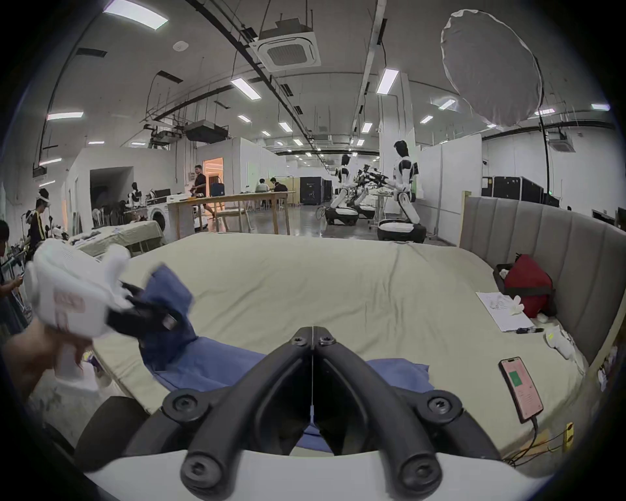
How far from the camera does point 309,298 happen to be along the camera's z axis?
50.9 centimetres

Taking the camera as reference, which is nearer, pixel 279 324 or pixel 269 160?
pixel 279 324

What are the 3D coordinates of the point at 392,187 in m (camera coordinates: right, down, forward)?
(1.098, -0.879, 2.333)

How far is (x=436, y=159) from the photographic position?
2.703m

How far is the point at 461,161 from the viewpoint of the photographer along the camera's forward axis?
6.629 feet

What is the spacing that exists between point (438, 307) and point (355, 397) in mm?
509

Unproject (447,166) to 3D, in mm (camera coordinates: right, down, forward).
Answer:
(2298, -1442, 2405)

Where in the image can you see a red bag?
(527, 280)

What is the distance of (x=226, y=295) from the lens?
0.503m

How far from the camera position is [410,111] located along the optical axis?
4341 millimetres

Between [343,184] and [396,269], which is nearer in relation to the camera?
[396,269]

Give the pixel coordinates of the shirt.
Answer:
(217, 358)

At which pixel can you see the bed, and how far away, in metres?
(338, 280), 0.612 metres

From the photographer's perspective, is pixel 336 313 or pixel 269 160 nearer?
pixel 336 313

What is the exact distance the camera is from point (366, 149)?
25.419 ft

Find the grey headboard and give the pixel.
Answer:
(541,231)

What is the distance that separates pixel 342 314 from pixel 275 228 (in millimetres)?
1766

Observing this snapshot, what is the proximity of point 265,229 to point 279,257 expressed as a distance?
3159 mm

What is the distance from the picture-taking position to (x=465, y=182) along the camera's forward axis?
2.021 meters

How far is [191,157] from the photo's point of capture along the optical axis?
6205 mm

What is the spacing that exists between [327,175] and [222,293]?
824.5 cm

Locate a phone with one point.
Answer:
[519,390]
